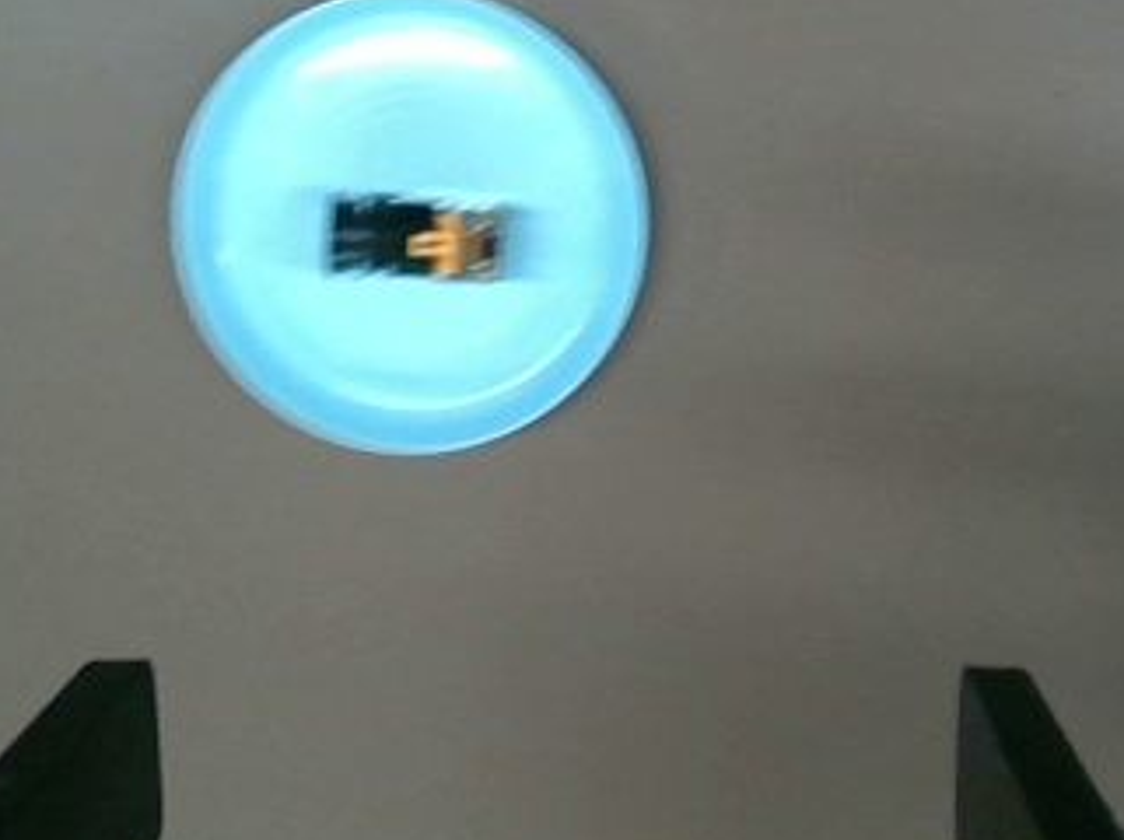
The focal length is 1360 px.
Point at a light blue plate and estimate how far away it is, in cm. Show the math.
Position in the image: (418, 92)
Opposite edges: (173, 222), (646, 222)
Span in pixels = 646 - 173 = 473 px
Physical span ≈ 18.8 cm
Distance = focal length * physical span / span in pixels = 1360 * 18.8 / 473 = 54.1 cm
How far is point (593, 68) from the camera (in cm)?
54.8
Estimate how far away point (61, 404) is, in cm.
57.0
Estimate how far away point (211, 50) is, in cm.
55.1
